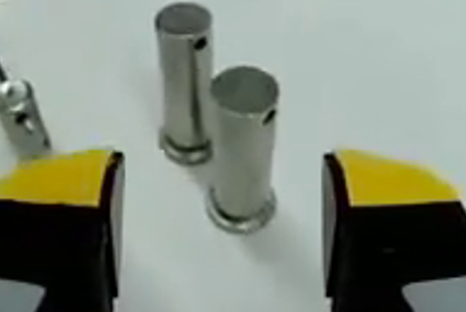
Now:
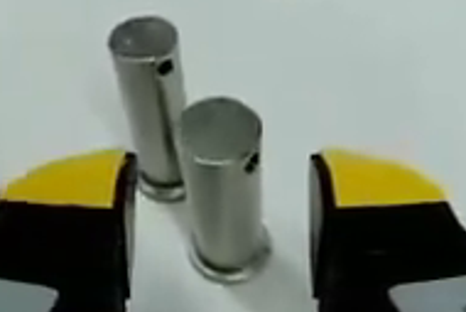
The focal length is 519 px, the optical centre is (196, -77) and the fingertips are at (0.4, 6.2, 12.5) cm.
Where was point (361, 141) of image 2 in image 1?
[375, 142]
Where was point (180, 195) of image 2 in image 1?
[203, 156]
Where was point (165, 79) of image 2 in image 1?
[199, 54]
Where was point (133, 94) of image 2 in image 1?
[171, 64]
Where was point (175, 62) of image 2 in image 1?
[208, 40]
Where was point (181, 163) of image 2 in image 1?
[206, 126]
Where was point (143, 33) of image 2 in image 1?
[182, 15]
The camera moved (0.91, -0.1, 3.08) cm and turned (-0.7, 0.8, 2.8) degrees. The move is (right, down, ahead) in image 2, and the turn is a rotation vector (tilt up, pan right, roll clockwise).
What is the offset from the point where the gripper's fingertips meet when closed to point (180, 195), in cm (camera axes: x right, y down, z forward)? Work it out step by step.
Match in image 1: (203, 156)
Lens distortion: too large to triangulate
Depth ≈ 15.4 cm
Right of the camera ≈ -0.5 cm
Down from the camera ≈ 8.9 cm
Offset = (right, down, depth) − fingertips = (-0.5, 8.9, 15.4) − (0.4, 6.2, 12.5) = (-0.9, 2.7, 2.9) cm
Between the fingers? no
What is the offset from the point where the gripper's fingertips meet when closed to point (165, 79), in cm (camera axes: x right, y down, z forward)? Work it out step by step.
Match in image 1: (199, 54)
Lens distortion: small
With the camera's turn undone = (199, 54) rotated by (0.7, -0.8, -2.8) degrees = (198, 47)
Shift in x = 198 − 165 = 33 px
Pixels from centre = 198 − 196 = 2 px
Depth = (focal length × move right − pixels from centre × move ahead) / shift = (519 × 0.91 − 2 × 3.08) / 33 = (472.29 − 6.16) / 33 = 466.13 / 33 = 14.1 cm
Right of the camera ≈ -0.9 cm
Down from the camera ≈ 4.4 cm
Offset = (right, down, depth) − fingertips = (-0.9, 4.4, 14.1) − (0.4, 6.2, 12.5) = (-1.3, -1.8, 1.6) cm
Between the fingers? no
